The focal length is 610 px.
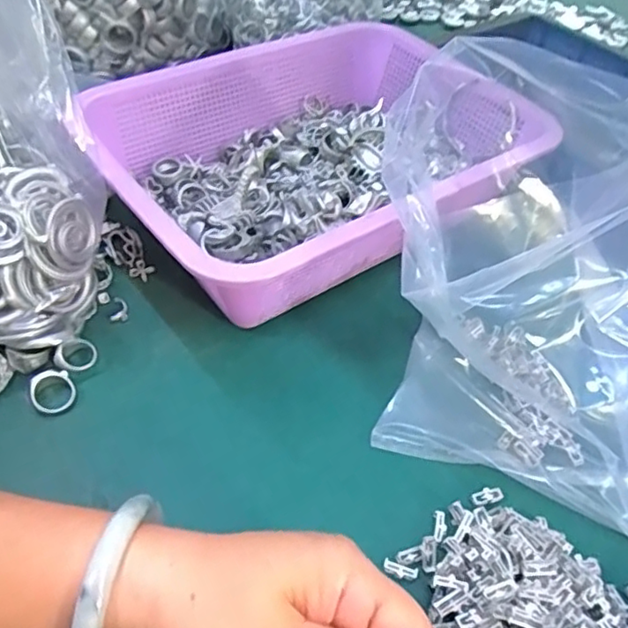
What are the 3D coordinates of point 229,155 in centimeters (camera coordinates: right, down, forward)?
(-6.7, -12.6, 48.4)

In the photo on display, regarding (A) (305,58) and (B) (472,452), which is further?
(A) (305,58)

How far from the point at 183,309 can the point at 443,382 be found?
175mm

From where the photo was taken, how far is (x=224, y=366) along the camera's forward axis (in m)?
0.372

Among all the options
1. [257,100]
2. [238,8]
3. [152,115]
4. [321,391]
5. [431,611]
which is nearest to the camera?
[431,611]

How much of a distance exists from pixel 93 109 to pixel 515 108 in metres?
0.305

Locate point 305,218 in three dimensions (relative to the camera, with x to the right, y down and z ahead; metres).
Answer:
(-0.006, -0.066, 0.418)

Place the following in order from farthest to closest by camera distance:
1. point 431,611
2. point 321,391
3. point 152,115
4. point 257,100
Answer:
1. point 257,100
2. point 152,115
3. point 321,391
4. point 431,611

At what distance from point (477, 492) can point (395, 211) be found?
15.9 cm

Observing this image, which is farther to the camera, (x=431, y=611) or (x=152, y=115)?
(x=152, y=115)

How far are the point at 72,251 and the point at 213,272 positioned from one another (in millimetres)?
94

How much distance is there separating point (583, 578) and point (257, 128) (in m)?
0.395

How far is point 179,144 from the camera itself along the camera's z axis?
0.473m

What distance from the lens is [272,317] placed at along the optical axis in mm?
394

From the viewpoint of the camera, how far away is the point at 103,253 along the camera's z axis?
1.386 feet

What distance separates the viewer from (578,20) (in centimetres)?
73.3

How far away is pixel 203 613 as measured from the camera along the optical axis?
0.662 ft

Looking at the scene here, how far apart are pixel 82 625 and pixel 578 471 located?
0.253 meters

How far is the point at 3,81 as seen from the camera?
0.408 metres

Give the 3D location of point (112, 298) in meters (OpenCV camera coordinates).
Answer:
(-0.133, -0.010, 0.401)

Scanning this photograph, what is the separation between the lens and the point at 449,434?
0.347 meters

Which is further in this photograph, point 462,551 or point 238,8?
point 238,8

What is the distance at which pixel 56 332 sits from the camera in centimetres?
35.6
